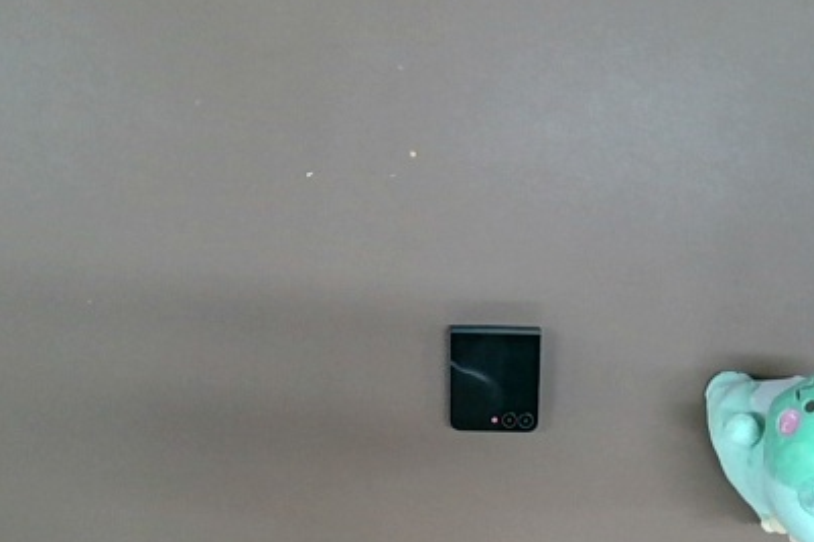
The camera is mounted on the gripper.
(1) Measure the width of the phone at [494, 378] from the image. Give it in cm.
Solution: 7.0
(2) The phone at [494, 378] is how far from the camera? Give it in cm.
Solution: 62.2
